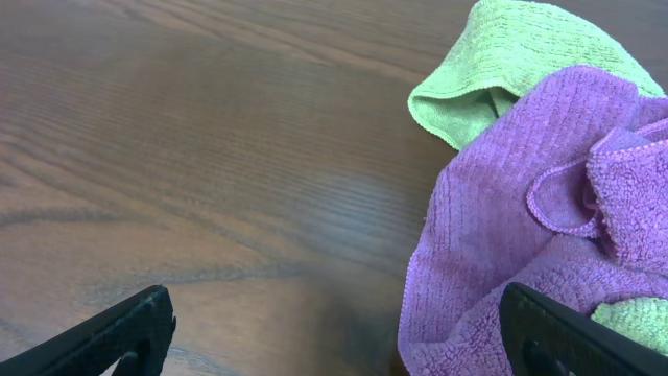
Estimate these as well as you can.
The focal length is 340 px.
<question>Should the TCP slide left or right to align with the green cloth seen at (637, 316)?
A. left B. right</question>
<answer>B</answer>
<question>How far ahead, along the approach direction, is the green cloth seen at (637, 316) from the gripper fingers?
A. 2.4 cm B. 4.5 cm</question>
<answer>B</answer>
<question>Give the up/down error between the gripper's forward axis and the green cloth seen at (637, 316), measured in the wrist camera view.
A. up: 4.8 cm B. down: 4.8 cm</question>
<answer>B</answer>
